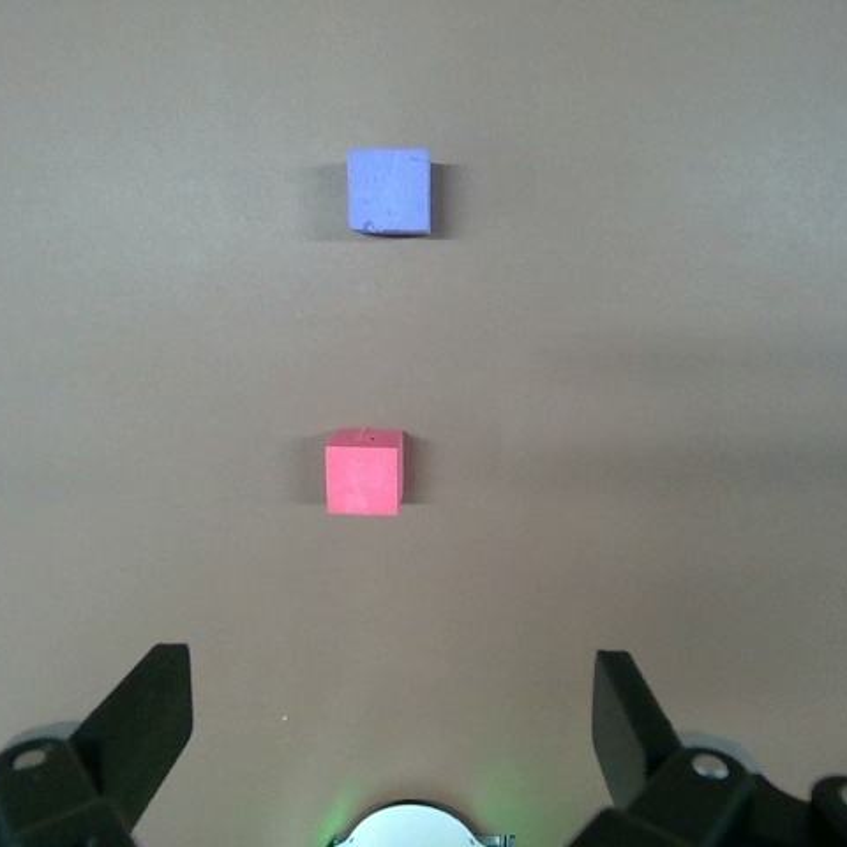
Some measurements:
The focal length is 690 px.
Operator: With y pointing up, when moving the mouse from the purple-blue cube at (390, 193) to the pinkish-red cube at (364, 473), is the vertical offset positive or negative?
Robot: Negative.
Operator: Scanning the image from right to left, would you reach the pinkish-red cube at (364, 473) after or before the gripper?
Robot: After.
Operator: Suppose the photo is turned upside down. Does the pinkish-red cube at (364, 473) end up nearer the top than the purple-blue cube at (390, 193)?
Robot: Yes.
